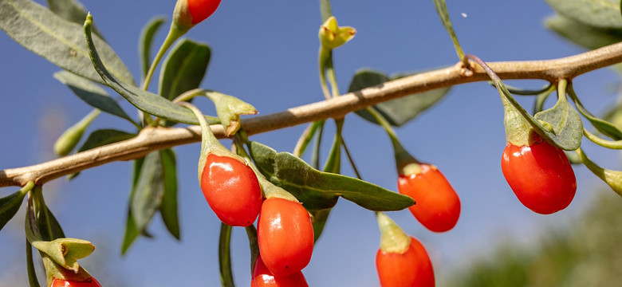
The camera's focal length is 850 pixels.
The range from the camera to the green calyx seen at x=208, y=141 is 16.7 centimeters.
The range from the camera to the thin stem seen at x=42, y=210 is 18.0 centimeters.
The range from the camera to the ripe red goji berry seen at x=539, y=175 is 15.8 centimeters.
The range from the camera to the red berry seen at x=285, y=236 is 14.9 centimeters.
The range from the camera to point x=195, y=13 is 18.4 centimeters.
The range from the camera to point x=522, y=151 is 16.1 centimeters.
